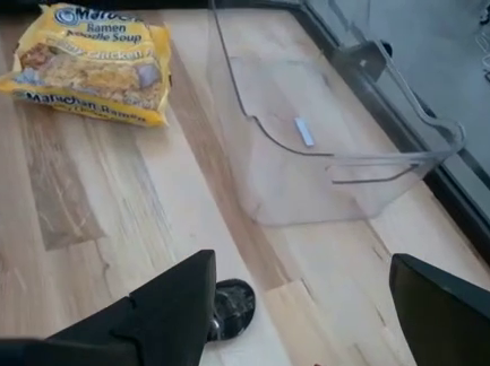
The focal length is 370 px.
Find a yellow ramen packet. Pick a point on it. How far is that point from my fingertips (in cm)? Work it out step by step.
Where the fingertips would meet: pixel (306, 267), depth ~ 10.9 cm
Yellow ramen packet: pixel (91, 69), depth ~ 30.8 cm
Forward = object depth - fingertip depth = 30.8 - 10.9 = 19.9 cm
Right of the fingertips ~ -16.2 cm
Down from the fingertips ~ -13.4 cm
Distance = sqrt(forward**2 + right**2 + down**2) = sqrt(19.9**2 + (-16.2)**2 + (-13.4)**2) = 28.9 cm
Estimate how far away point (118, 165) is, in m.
0.313
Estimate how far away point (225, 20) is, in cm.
47.5
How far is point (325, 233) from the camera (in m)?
0.329
